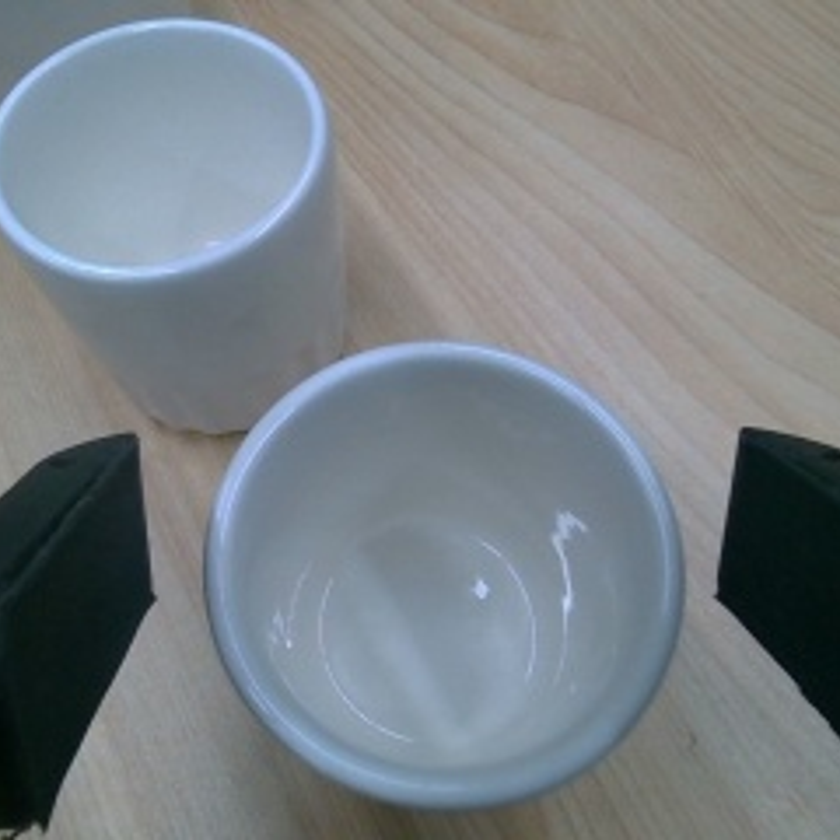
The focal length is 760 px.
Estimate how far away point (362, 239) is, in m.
0.208
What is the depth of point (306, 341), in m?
0.161
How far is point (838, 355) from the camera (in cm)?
18.9
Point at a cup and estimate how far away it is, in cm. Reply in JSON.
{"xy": [155, 162], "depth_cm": 16.9}
